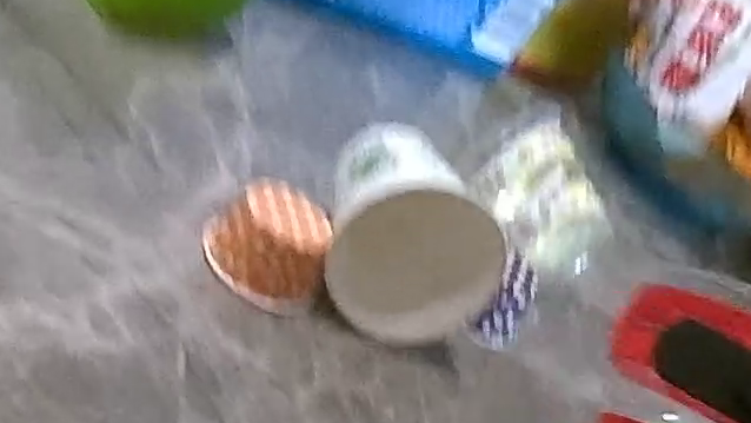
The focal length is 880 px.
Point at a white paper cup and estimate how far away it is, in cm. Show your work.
Position in the image: (413, 266)
Edge pixels: (332, 298), (463, 185)
Span in the image = sqrt((463 - 332)^2 + (298 - 185)^2) = 173 px
True span: about 6.8 cm
Distance from the camera = focal length * true span / span in the image = 880 * 6.8 / 173 = 34.6 cm
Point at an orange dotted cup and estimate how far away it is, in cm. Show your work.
Position in the image: (268, 245)
Edge pixels: (239, 295), (305, 195)
Span in the image = sqrt((305 - 239)^2 + (295 - 195)^2) = 120 px
True span: about 4.8 cm
Distance from the camera = focal length * true span / span in the image = 880 * 4.8 / 120 = 35.2 cm
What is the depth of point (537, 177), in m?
0.457
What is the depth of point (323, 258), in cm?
33.6
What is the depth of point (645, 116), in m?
0.704
